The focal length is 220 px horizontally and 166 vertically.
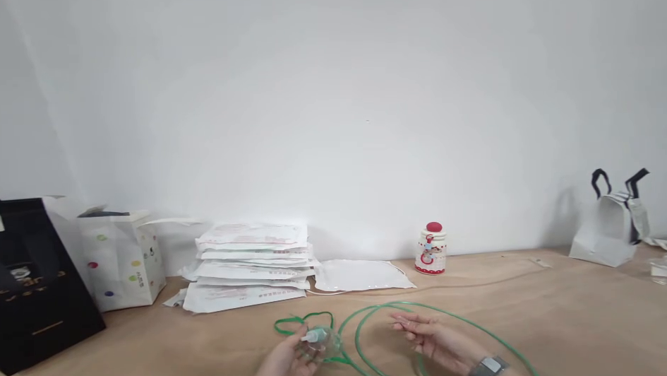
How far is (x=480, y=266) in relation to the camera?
24.04 inches

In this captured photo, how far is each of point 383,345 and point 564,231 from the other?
0.861 meters

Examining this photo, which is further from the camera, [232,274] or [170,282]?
[170,282]

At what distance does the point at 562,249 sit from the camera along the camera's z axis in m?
0.734

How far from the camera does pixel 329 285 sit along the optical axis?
0.483m

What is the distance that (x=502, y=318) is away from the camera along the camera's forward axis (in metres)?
0.401

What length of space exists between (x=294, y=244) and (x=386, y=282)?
265mm

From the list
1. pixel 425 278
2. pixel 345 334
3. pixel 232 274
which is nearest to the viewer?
pixel 345 334

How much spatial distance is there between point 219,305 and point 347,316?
0.266 metres

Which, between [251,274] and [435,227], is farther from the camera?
[435,227]

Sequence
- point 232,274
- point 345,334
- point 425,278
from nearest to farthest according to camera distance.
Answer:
point 345,334 → point 232,274 → point 425,278

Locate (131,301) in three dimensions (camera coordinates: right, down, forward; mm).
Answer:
(-429, 318, 434)

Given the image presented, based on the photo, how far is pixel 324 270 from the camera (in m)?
0.556

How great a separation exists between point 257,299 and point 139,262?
26.5cm

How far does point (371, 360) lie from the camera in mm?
301

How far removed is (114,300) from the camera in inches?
16.72

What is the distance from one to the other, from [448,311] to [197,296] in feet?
1.743

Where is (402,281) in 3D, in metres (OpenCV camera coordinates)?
(0.176, 0.314, 0.527)

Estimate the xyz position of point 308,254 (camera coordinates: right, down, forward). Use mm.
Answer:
(-59, 210, 505)

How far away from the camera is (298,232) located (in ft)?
1.716

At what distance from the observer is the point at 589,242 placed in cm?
64.2

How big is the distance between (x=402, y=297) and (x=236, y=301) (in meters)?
0.366
